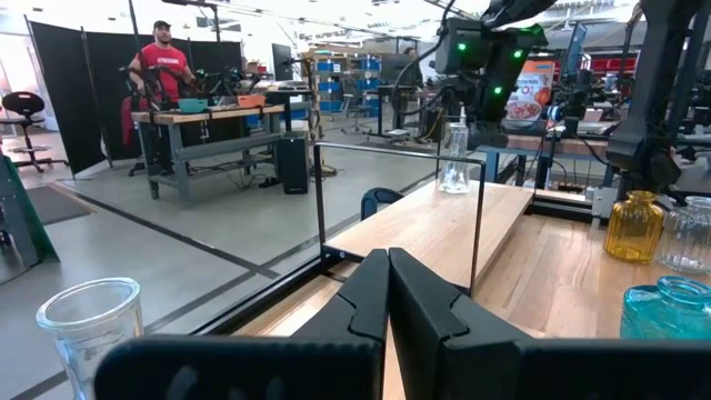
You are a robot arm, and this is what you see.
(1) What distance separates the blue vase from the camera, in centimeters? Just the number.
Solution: 28.4
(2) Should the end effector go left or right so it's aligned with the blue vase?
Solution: right
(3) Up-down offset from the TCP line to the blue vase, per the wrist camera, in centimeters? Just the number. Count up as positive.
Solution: -12.0
